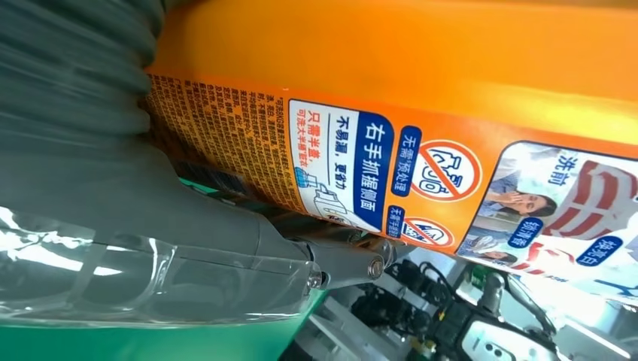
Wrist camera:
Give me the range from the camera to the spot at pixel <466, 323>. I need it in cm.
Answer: About 109.2 cm
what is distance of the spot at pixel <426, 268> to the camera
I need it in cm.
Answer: About 126.2 cm
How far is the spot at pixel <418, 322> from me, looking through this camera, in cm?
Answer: About 119.0 cm
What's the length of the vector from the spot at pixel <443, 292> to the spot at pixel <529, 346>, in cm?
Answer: About 29.0 cm
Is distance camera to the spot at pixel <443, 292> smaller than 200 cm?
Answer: Yes
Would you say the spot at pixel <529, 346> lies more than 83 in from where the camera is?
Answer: No
